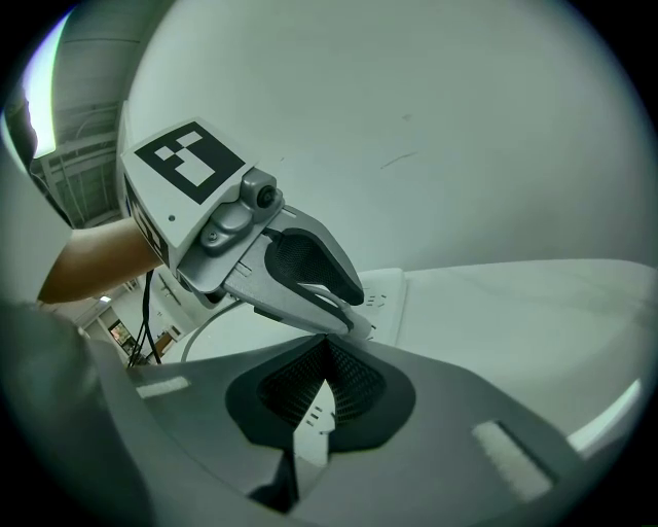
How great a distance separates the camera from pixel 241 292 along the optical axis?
88 mm

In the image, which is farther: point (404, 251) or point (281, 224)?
point (404, 251)

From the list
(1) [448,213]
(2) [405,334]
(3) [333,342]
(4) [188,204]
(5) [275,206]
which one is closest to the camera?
(4) [188,204]

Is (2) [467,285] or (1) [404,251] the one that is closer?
(2) [467,285]

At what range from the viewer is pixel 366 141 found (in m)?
0.177

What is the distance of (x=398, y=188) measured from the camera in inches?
7.64

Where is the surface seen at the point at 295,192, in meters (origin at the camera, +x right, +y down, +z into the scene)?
(-0.056, -0.115, 0.244)

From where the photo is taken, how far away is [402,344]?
13.1 cm

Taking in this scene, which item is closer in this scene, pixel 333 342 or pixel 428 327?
pixel 333 342

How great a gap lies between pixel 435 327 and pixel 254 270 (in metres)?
0.166

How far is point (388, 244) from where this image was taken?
237mm

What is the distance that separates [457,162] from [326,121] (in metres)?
0.187

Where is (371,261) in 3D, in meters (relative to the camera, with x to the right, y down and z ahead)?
(0.072, 0.000, 0.260)

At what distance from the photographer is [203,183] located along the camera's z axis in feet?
0.224

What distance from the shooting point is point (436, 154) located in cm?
15.6

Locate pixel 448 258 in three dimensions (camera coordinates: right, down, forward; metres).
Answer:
(0.191, -0.005, 0.213)

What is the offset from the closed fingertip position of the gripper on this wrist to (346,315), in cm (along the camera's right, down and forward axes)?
(2.1, -1.1, 1.2)

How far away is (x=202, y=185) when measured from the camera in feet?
0.223

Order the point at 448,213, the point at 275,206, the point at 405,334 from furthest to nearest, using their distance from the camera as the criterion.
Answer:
the point at 448,213 → the point at 405,334 → the point at 275,206

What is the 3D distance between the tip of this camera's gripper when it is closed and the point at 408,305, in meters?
0.119

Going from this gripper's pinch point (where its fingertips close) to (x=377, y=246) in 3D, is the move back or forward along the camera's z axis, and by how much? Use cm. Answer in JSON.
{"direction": "forward", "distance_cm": 13.8}

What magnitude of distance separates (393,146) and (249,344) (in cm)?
38.3

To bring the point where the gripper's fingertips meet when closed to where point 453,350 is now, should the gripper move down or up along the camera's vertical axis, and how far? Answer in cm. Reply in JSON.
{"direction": "down", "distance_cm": 2.1}

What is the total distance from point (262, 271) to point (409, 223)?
20.7cm

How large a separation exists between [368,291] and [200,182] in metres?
0.188

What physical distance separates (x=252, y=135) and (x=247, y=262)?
10.37 inches

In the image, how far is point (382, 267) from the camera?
25.8cm
